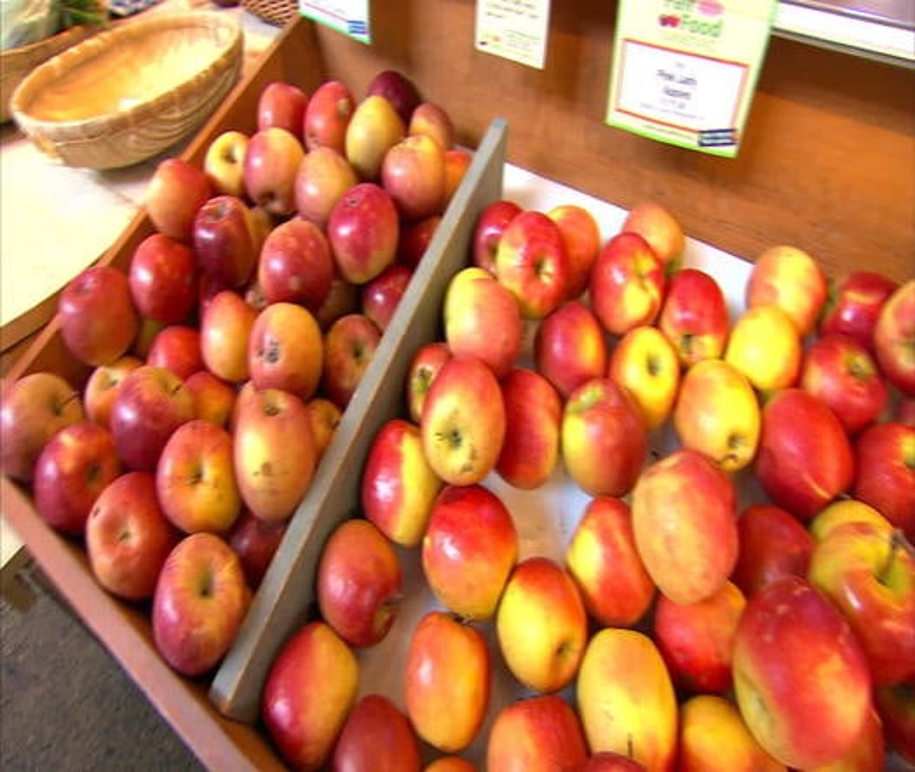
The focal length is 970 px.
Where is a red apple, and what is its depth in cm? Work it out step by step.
Pixel: (872, 593)
Endpoints: (844, 523), (903, 678)
Size in pixels = √((903 - 844)² + (678 - 523)²) = 166 px
Real size ≈ 7.9 cm
Depth = focal length × real size / size in pixels = 970 × 7.9 / 166 = 46.2 cm
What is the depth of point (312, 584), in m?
0.546
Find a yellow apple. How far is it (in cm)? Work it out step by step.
Pixel: (541, 624)
Endpoints: (537, 556), (546, 692)
Size in pixels = √((546 - 537)² + (692 - 556)²) = 136 px
Real size ≈ 7.2 cm
Depth = focal length × real size / size in pixels = 970 × 7.2 / 136 = 51.4 cm
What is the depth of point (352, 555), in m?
0.537
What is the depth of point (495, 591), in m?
0.530
